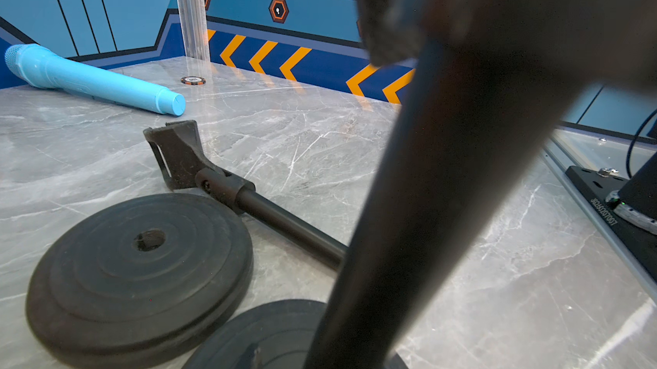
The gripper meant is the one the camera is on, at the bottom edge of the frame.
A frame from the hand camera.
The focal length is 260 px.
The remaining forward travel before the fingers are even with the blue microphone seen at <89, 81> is 29.8 cm.
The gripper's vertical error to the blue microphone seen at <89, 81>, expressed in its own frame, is 7.5 cm up.
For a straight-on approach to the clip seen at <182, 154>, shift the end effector 9.8 cm to the left and 3.3 cm up.
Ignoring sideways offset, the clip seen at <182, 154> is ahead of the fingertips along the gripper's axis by 13.2 cm.
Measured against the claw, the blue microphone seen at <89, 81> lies left.
